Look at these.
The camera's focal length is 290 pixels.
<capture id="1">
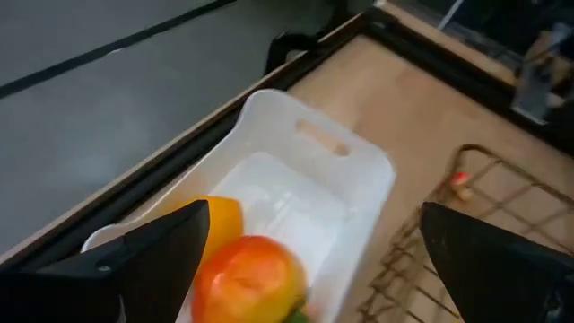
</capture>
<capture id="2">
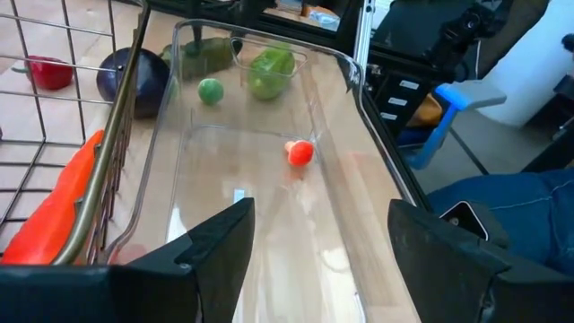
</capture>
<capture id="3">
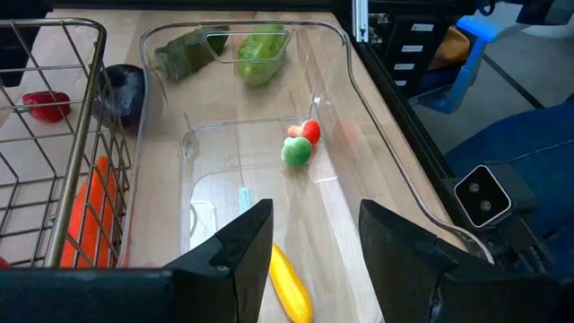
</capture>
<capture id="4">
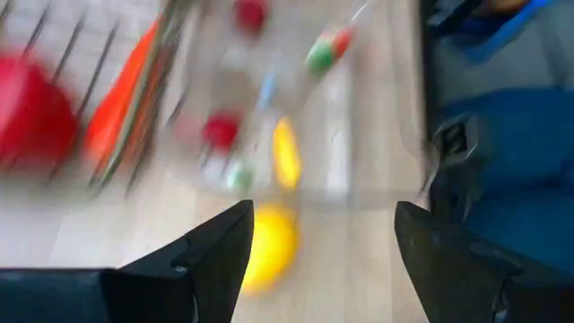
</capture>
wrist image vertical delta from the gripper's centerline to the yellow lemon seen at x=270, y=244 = down: 7 centimetres
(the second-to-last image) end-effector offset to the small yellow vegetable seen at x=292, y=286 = left: 1 centimetre / down: 10 centimetres / forward: 7 centimetres
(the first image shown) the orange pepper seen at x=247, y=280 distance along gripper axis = 4 centimetres
